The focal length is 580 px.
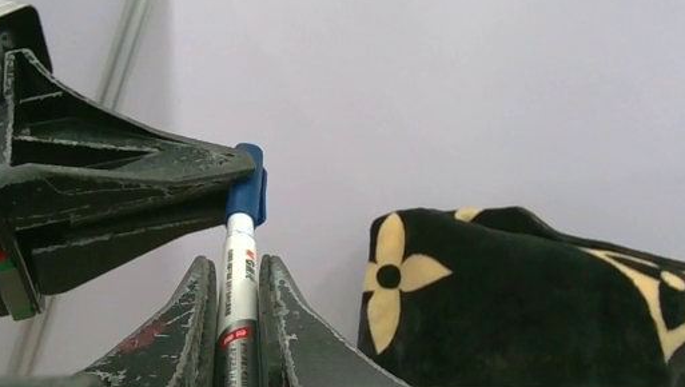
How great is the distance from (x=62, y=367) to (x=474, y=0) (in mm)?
827

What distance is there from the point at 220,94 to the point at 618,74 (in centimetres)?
53.9

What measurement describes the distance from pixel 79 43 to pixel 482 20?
0.576m

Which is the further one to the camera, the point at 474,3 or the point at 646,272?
the point at 474,3

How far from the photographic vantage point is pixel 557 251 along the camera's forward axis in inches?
24.54

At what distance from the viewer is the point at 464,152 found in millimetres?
803

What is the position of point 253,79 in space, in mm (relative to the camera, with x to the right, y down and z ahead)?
(-136, -173, 862)

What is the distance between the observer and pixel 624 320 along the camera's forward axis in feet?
1.876

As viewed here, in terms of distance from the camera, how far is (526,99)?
0.798m

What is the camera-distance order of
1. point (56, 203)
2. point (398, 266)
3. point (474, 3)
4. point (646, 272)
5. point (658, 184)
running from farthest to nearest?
point (474, 3), point (658, 184), point (398, 266), point (646, 272), point (56, 203)

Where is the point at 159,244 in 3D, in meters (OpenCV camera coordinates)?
(-0.063, 0.018, 0.193)

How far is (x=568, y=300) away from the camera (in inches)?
22.94

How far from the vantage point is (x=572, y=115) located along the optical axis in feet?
2.580

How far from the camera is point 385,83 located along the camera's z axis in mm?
829

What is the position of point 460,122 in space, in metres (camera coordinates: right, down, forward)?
(0.155, -0.097, 0.808)

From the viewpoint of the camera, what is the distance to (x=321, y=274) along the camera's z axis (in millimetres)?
815

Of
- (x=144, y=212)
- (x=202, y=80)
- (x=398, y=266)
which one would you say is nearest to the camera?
(x=144, y=212)

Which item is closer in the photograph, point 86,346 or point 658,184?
point 658,184

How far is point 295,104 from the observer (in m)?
0.847

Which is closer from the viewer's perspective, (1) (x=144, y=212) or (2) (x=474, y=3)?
(1) (x=144, y=212)

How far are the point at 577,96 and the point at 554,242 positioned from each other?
23.8 cm

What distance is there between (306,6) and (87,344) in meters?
0.623

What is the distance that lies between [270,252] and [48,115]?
0.633 metres
